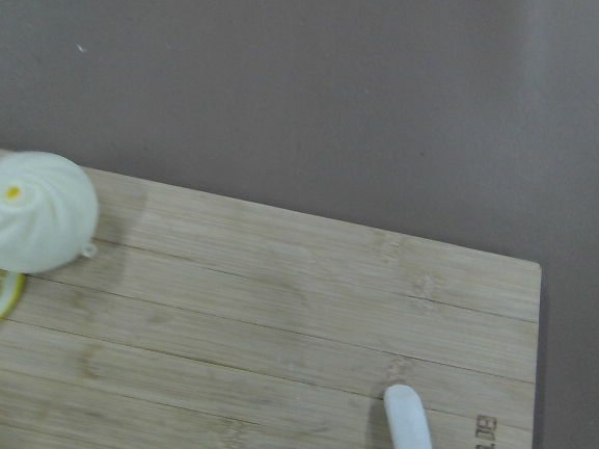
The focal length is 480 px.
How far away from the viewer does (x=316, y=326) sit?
0.803ft

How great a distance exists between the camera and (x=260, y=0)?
0.32m

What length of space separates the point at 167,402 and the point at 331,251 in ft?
0.36

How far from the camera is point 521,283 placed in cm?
26.2

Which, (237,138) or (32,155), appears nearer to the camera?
(32,155)

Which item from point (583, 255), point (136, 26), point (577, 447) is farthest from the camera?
point (136, 26)

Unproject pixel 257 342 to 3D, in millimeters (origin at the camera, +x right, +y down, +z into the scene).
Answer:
(-21, 59, 240)

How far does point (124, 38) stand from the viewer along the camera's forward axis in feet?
0.98

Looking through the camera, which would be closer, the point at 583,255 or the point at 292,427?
the point at 292,427

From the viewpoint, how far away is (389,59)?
1.025 ft

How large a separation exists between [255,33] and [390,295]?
185 millimetres

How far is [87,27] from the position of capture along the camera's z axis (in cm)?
30.0

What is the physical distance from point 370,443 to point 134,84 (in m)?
0.24

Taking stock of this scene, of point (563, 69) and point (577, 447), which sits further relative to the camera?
point (563, 69)

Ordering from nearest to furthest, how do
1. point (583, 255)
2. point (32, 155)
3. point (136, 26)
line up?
point (32, 155)
point (583, 255)
point (136, 26)

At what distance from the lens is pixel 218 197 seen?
261 mm

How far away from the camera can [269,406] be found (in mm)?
231

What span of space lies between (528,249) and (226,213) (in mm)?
175

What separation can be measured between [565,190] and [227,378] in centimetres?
22.7

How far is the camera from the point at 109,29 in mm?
301

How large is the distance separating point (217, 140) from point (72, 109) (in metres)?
0.09

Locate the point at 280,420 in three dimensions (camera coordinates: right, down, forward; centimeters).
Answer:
(-0.9, 9.3, 23.0)

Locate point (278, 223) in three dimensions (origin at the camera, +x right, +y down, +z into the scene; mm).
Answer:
(-11, 0, 260)
